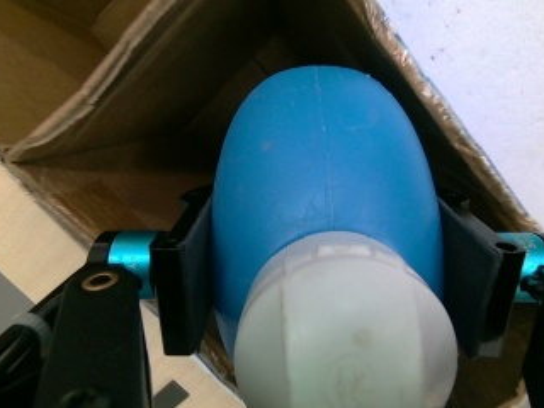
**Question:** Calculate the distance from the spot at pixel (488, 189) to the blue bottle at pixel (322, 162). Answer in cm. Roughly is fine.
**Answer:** 5cm

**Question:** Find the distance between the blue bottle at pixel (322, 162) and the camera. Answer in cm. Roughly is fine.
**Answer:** 8cm

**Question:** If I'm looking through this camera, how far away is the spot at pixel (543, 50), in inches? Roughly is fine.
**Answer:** 9in

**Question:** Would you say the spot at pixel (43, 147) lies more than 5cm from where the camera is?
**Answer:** yes

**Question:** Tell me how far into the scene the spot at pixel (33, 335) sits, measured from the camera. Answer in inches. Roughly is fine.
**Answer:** 3in

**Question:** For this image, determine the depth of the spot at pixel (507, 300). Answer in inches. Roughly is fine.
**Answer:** 3in

